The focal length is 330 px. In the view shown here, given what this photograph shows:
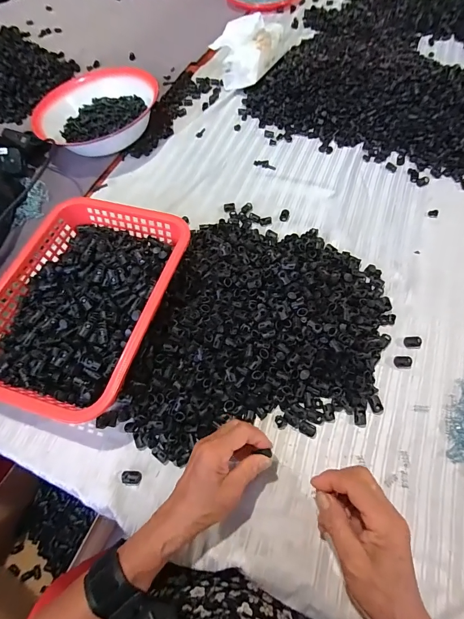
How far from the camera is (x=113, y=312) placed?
0.43m

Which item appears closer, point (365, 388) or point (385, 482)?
point (385, 482)

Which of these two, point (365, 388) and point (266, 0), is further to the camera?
point (266, 0)

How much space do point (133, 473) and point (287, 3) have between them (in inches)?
48.43

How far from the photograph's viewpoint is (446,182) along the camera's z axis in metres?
0.57

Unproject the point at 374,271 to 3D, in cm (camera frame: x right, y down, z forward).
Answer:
(21.2, -5.6, 48.8)

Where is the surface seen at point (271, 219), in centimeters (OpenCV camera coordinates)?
(6.7, -15.2, 55.8)

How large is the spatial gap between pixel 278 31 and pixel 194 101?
0.758 ft

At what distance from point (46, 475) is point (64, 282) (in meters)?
0.25

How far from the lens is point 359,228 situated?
0.54 m

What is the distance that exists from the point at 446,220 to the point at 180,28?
897mm

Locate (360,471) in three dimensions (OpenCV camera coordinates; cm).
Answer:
(12.2, 15.3, 31.0)

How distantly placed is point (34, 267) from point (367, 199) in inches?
21.27

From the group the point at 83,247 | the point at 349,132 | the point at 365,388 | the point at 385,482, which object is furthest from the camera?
the point at 349,132

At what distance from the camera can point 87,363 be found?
39.5 cm

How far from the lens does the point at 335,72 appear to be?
64.8 cm

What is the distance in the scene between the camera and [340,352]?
412mm

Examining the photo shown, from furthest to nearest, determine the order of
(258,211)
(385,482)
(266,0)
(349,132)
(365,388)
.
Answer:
(266,0) → (349,132) → (258,211) → (365,388) → (385,482)

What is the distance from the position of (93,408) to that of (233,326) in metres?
0.19

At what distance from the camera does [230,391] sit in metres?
0.41

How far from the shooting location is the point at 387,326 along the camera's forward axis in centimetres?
45.5

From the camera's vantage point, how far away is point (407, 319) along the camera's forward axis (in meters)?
0.46

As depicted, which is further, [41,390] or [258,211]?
[258,211]
